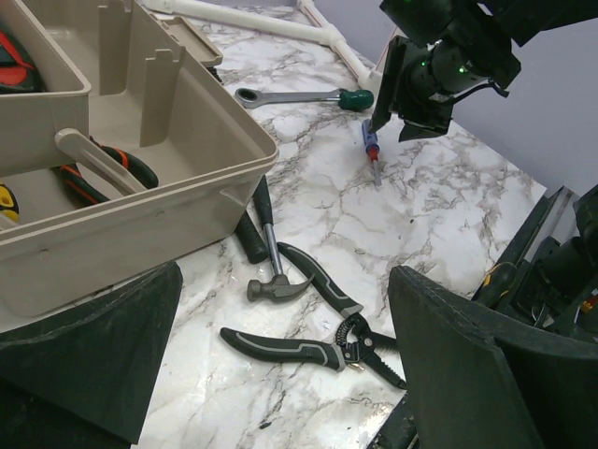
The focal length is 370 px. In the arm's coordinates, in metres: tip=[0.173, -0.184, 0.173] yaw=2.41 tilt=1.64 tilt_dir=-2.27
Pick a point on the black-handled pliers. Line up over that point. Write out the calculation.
Black-handled pliers: pixel (318, 346)
Going straight down, the gripper lands at: (221, 406)
Gap right in the picture ≈ 0.070 m
Gap up in the picture ≈ 0.052 m
Picture right, in the arm's axes = (cos(yaw), sin(yaw)) = (cos(2.41), sin(2.41)) = (-0.744, 0.668)
Picture up, in the arm's axes = (-sin(yaw), cos(yaw)) = (-0.668, -0.744)
Move = gap right * picture right + gap up * picture up = 0.070 * (-0.744, 0.668) + 0.052 * (-0.668, -0.744) = (-0.087, 0.008) m
Target = tip + move = (0.173, -0.184) + (-0.087, 0.008) = (0.086, -0.176) m
Length of the move = sqrt((-0.087)^2 + 0.008^2) = 0.087 m
Lined up to begin with (within 0.02 m)? 0.087 >= 0.02, so no
